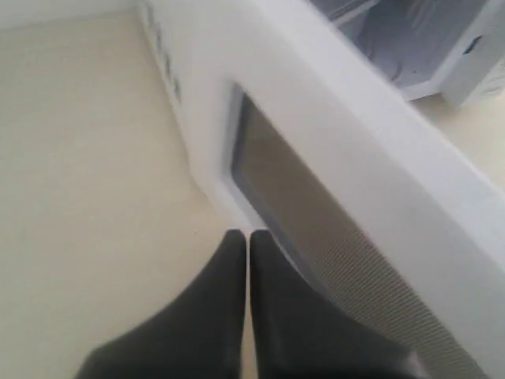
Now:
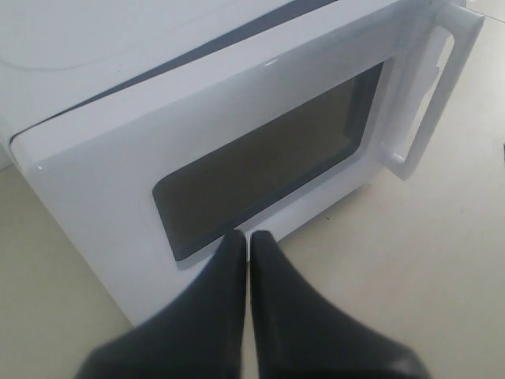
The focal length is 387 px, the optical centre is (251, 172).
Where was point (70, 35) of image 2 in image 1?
out of view
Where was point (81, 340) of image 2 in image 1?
[145, 171]
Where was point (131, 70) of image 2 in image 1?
out of view
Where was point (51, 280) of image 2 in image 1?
[130, 117]
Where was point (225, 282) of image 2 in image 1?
on the gripper
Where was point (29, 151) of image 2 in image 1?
out of view
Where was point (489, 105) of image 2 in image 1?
out of view
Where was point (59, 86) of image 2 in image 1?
out of view
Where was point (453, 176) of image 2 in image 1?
out of view
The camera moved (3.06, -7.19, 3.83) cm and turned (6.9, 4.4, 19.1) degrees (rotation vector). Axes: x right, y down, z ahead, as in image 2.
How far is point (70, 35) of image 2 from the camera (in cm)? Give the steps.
In image 1: out of view, so can't triangulate
Estimated depth: about 26.9 cm
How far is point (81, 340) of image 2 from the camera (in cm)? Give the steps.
In image 1: (145, 171)
Lens distortion: small
Corrected for the turn = (145, 171) rotated by (-6.9, -4.4, -19.1) degrees = (125, 259)
Shift in y = 259 - 340 = -81 px
Pixels from centre = 259 - 172 = 87 px
Depth = (focal length * move down - pixels from centre * move ahead) / shift = (387 * (-7.19) - 87 * 3.83) / (-81) = (-2782.53 - 333.21) / (-81) = -3115.74 / (-81) = 38.5 cm
